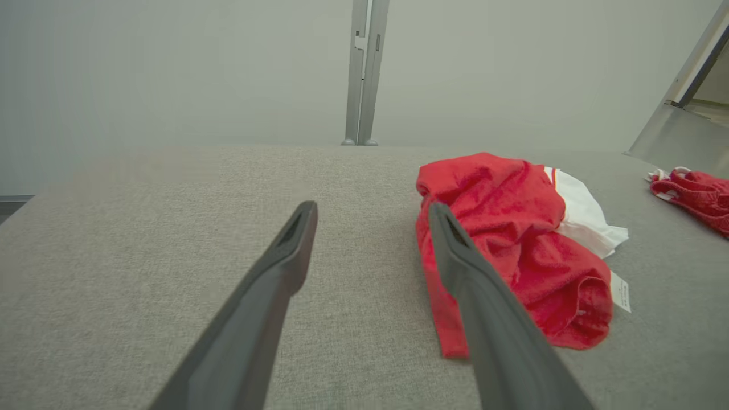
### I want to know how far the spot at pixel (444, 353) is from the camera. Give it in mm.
I'd say 192 mm.

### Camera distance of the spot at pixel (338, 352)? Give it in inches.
Its depth is about 7.5 in.

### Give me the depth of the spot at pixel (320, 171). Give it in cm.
Roughly 37.0 cm.

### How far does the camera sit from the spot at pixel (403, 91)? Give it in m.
0.714 m.

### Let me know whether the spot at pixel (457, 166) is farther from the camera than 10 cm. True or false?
True.

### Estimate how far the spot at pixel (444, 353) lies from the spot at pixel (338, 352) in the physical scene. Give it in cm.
That's roughly 7.4 cm.

